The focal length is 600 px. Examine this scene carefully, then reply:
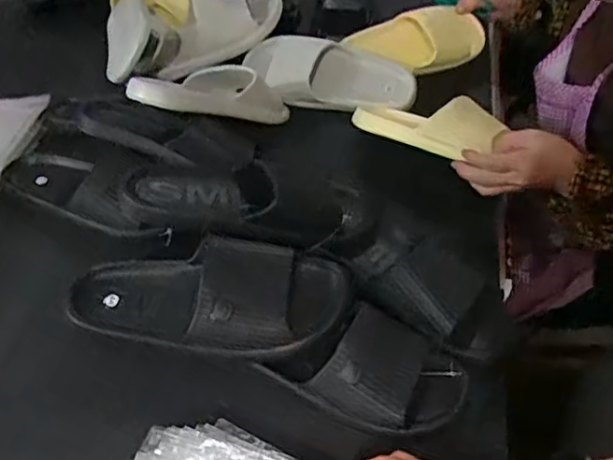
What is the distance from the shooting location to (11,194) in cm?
79.7

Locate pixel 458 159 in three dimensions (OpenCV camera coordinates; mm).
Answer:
(192, -89, 760)

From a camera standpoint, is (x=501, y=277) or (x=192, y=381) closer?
(x=192, y=381)

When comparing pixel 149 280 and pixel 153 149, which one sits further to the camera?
pixel 153 149

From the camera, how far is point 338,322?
60.6 centimetres

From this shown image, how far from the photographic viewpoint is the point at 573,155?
2.346ft

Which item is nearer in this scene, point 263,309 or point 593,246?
point 263,309

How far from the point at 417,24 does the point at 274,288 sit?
576 millimetres

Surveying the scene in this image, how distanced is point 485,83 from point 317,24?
0.362m

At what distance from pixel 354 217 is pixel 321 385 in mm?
217

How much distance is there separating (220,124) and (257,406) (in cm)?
37.5

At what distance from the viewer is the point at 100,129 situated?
2.550 ft

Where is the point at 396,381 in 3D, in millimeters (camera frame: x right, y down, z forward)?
(88, 148, 578)

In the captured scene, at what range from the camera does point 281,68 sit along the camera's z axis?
2.963ft

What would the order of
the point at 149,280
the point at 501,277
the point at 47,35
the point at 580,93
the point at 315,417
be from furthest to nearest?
the point at 47,35
the point at 580,93
the point at 501,277
the point at 149,280
the point at 315,417

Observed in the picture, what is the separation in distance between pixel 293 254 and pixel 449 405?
0.213 m

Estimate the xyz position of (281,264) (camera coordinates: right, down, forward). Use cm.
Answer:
(-2.5, 3.5, 61.4)

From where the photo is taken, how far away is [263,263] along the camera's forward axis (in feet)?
2.008

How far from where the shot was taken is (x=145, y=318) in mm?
616

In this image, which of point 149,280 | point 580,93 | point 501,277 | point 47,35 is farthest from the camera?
point 47,35

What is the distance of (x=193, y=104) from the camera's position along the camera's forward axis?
0.762 m

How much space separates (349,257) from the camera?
0.688 metres

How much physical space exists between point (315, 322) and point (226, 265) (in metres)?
0.106
